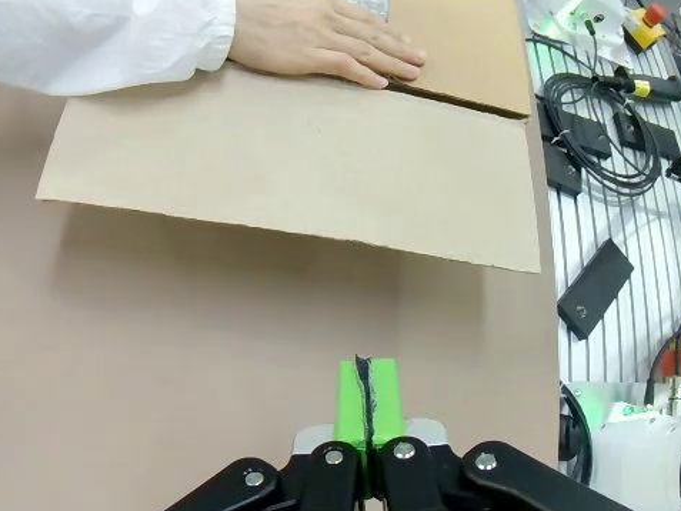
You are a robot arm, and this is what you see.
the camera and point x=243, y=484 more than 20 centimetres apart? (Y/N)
N.
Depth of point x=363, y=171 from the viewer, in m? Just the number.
0.334
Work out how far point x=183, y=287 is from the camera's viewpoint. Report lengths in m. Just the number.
0.383
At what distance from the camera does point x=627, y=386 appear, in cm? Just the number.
59.3
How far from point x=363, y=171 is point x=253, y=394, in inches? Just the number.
7.0
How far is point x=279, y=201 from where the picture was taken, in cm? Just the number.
31.2
